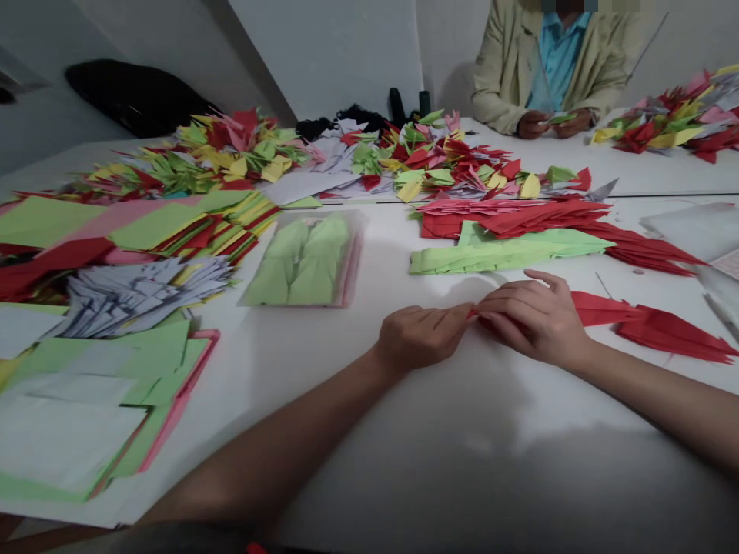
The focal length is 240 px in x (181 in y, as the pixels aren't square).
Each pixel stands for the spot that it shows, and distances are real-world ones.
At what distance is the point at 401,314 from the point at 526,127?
28.86 inches

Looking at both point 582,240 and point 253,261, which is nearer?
point 582,240

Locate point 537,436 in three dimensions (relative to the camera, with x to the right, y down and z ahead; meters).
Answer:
(0.168, 0.215, 0.212)

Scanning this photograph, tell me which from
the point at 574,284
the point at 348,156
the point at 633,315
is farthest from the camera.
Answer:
the point at 348,156

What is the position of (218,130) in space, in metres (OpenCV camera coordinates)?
(-0.313, -0.422, 0.625)

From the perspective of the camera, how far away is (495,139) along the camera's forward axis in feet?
1.97

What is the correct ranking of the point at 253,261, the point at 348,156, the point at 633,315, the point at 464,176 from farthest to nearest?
the point at 348,156
the point at 253,261
the point at 464,176
the point at 633,315

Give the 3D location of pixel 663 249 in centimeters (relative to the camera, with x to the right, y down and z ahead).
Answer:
(41.6, -5.3, 25.5)

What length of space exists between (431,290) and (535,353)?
0.18 metres

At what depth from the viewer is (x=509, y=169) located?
0.44 m

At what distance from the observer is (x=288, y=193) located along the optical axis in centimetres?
60.0

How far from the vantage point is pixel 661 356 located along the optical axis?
0.20 meters

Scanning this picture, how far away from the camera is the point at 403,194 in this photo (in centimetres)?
49.5

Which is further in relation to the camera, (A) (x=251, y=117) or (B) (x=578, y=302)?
(A) (x=251, y=117)

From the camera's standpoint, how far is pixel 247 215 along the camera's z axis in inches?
21.58

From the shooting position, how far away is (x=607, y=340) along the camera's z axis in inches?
9.20

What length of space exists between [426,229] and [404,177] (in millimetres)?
169

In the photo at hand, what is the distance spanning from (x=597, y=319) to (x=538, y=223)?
0.19 meters

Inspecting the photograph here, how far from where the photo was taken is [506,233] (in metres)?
0.30

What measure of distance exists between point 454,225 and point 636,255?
280mm

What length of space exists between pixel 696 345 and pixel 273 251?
0.57m

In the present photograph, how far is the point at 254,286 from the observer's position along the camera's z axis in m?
0.40
